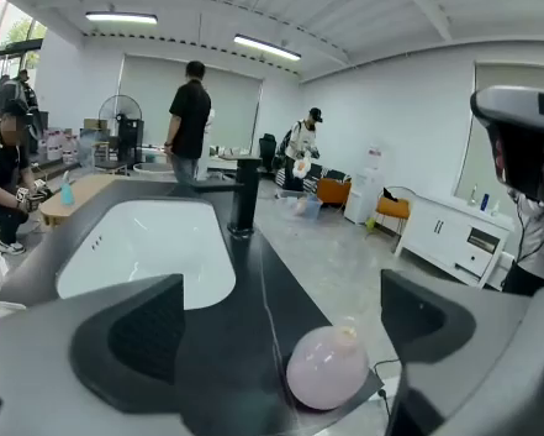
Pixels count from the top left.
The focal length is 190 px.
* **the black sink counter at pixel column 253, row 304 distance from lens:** 0.27 m
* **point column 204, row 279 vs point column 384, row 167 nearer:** Point column 204, row 279
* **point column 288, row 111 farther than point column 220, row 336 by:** 4.10 m
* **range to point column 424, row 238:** 1.64 m
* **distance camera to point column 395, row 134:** 2.22 m
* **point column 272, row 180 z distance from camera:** 4.40 m
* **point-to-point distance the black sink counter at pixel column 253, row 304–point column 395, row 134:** 2.99 m
